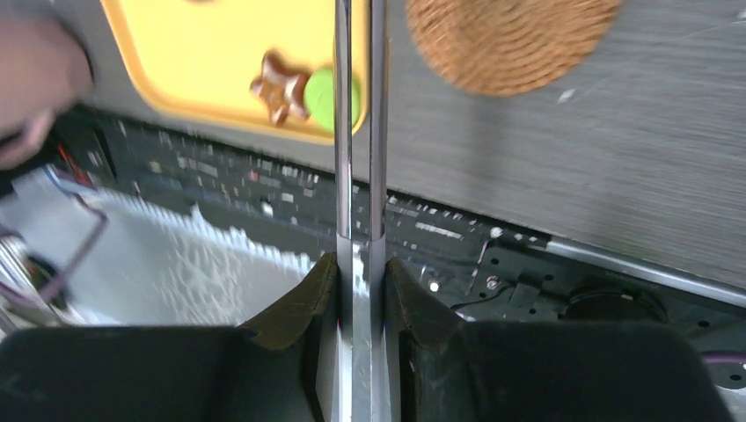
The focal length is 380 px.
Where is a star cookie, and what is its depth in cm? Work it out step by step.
Pixel: (278, 87)
Endpoints: (256, 78), (304, 107)
Size in pixels = sqrt((304 - 256)**2 + (107 - 78)**2) = 56 px
Physical size ~ 4.4 cm
Distance from the camera = focal length * physical size / size in pixels = 380 * 4.4 / 56 = 29.9 cm
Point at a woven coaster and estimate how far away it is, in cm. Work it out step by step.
Pixel: (500, 46)
Endpoints: (418, 47), (594, 47)
Size in pixels = 594 - 418 = 176 px
Physical size ~ 9.4 cm
Distance from the camera = focal length * physical size / size in pixels = 380 * 9.4 / 176 = 20.3 cm
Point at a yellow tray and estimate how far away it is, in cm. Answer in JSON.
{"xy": [195, 43], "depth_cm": 29.3}
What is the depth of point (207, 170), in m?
0.377
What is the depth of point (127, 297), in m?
0.650
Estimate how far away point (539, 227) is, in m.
0.272
